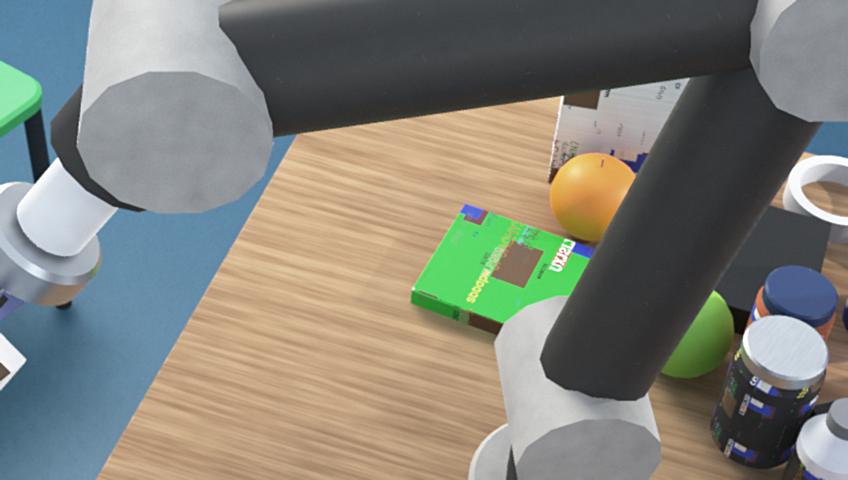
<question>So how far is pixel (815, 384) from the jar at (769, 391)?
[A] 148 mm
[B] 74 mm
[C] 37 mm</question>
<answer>C</answer>
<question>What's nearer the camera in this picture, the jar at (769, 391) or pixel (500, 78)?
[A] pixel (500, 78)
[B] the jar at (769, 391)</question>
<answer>A</answer>
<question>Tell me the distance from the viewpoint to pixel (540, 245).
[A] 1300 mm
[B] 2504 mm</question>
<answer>A</answer>
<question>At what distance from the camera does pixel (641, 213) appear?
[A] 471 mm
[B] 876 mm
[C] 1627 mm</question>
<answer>B</answer>
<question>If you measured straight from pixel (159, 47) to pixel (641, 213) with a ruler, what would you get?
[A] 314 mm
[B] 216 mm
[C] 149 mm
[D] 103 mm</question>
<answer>A</answer>
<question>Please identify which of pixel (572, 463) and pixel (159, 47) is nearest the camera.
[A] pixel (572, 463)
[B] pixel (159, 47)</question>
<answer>B</answer>
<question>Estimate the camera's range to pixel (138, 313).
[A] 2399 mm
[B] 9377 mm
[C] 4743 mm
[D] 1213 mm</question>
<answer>A</answer>
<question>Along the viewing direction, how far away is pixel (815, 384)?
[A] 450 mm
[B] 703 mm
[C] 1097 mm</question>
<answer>C</answer>
